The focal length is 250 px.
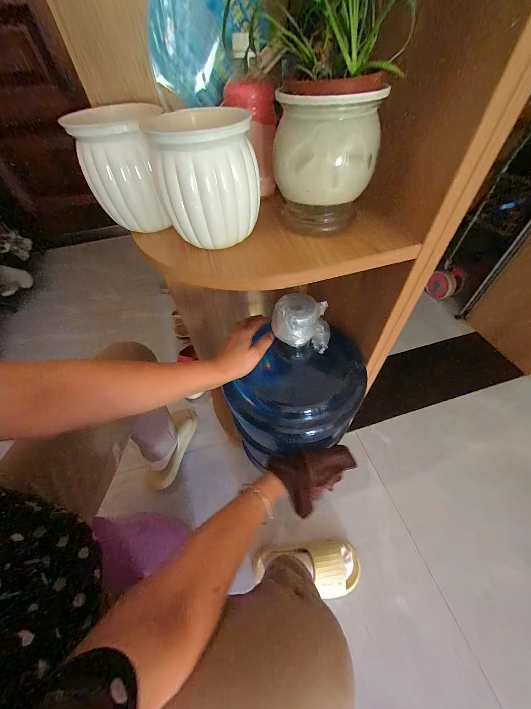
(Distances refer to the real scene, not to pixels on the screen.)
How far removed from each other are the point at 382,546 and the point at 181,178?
89.4 centimetres

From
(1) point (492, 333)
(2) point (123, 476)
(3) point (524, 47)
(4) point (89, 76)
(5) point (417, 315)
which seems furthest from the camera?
(5) point (417, 315)

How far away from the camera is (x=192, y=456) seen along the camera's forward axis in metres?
0.825

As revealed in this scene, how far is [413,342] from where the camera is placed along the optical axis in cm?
121.7

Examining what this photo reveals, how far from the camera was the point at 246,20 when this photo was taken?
0.242m

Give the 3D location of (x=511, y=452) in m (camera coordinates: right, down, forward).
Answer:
(0.792, 0.319, 0.804)

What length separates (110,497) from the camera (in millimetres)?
764

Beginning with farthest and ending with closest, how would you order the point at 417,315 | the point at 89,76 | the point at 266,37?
the point at 417,315, the point at 89,76, the point at 266,37

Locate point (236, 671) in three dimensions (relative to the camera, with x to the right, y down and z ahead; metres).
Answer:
(-0.031, 0.342, 0.268)

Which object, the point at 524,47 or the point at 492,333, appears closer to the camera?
the point at 524,47

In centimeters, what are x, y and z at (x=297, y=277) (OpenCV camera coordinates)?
(3.4, -8.2, 27.0)

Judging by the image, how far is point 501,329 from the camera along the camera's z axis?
0.978 m

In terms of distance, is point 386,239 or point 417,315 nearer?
point 386,239

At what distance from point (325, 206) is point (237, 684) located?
1.706 ft

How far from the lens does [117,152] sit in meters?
0.264

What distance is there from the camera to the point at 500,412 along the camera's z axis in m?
0.839

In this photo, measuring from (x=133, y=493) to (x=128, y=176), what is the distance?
0.853 metres

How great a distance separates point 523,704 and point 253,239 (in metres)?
1.021

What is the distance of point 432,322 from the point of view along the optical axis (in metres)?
1.176

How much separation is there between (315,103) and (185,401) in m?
0.860

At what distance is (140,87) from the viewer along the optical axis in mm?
371

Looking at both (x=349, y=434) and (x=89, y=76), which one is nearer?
(x=89, y=76)

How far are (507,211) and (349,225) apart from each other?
1014 millimetres
